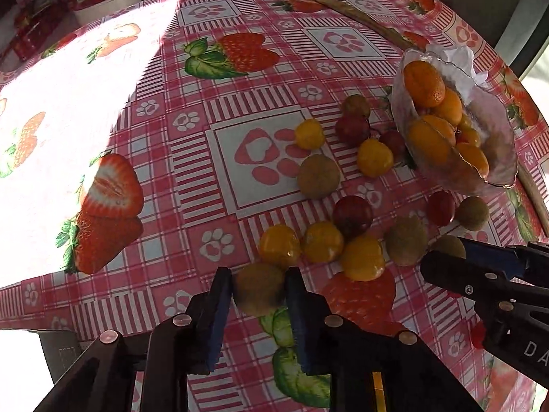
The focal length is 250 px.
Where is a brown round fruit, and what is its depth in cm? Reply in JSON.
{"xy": [319, 173], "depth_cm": 12.8}
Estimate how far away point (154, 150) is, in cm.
15.5
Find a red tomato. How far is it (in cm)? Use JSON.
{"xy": [440, 206], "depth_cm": 13.0}
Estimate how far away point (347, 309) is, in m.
0.121
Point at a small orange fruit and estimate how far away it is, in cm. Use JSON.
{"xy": [425, 85], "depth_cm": 12.3}
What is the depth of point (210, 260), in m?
0.130
